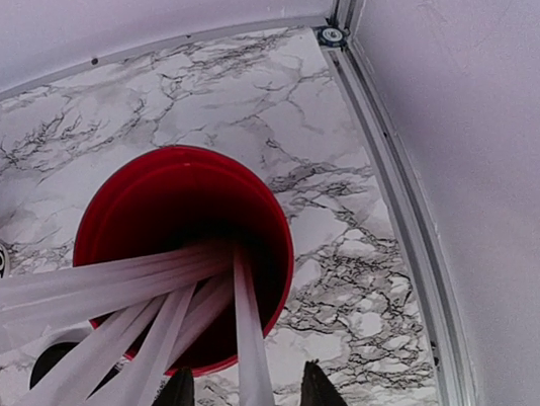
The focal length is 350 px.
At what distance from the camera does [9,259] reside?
0.949 feet

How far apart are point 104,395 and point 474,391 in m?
0.360

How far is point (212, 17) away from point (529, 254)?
1.425 ft

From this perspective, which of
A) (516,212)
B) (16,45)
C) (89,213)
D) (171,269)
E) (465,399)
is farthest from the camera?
(16,45)

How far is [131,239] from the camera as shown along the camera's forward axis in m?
0.198

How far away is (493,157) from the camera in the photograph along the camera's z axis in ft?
0.832

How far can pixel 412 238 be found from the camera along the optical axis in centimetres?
32.9

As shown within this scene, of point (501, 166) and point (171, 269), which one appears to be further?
point (501, 166)

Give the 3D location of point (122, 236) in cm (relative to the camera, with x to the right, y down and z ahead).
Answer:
(-8.4, 1.9, 18.7)

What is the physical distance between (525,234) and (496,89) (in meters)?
0.117

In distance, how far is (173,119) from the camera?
352 millimetres

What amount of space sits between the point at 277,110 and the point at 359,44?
0.182 m

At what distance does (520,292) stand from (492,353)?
8.1cm

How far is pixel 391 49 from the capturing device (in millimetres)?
373

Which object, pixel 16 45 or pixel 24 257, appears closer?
pixel 24 257

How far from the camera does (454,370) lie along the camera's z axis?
11.28 inches

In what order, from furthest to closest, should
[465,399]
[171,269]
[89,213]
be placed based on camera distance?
[465,399] > [171,269] > [89,213]

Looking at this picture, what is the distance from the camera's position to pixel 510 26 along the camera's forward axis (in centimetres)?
19.3

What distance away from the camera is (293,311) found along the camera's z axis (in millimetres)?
286

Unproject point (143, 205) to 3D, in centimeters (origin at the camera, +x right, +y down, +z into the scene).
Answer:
(-7.3, 0.1, 19.2)

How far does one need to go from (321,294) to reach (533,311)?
7.41 inches

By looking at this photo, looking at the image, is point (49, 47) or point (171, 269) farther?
point (49, 47)

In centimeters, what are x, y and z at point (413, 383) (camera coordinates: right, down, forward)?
(12.9, 15.7, 26.4)
